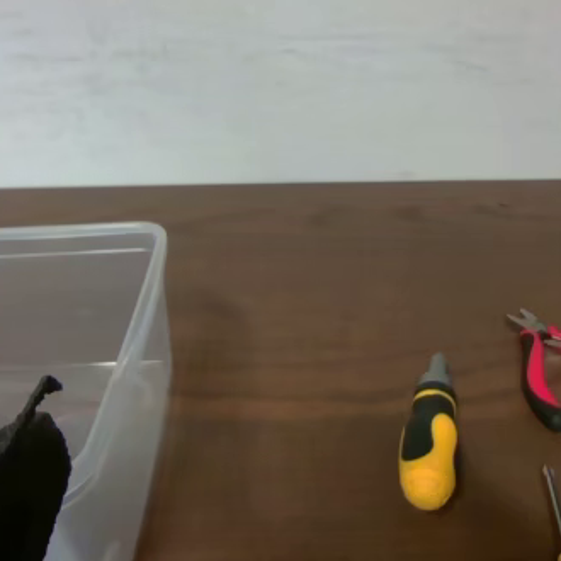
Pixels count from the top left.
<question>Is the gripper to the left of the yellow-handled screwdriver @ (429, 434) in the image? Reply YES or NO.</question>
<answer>YES</answer>
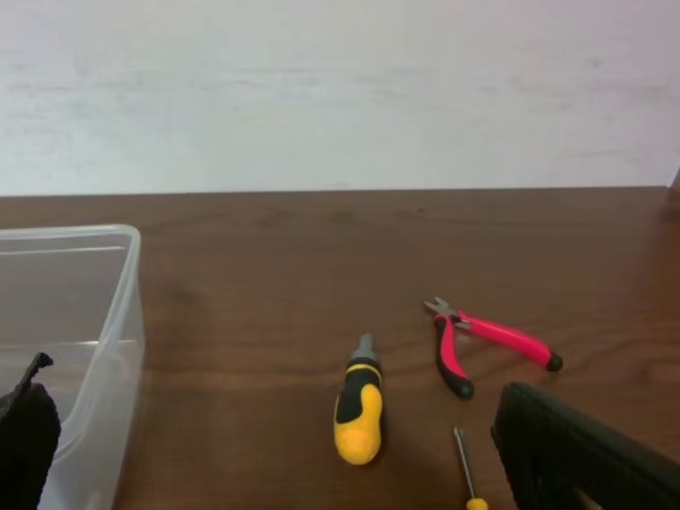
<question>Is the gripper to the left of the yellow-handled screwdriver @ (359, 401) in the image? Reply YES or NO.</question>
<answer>YES</answer>
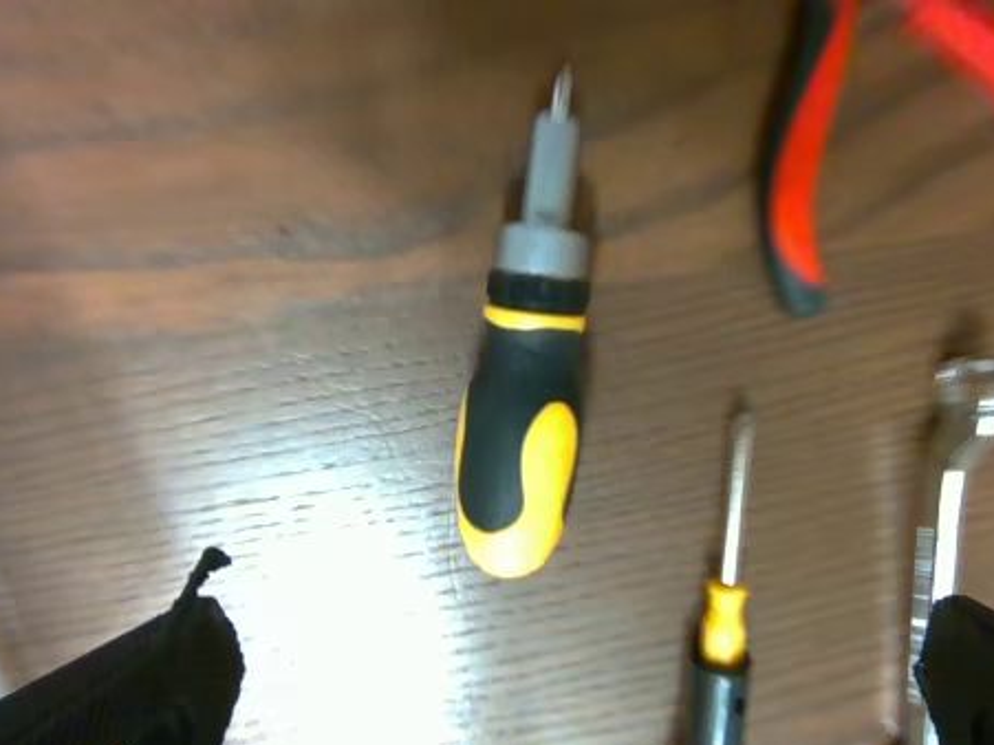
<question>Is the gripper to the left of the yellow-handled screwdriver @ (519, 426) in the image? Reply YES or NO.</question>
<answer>NO</answer>
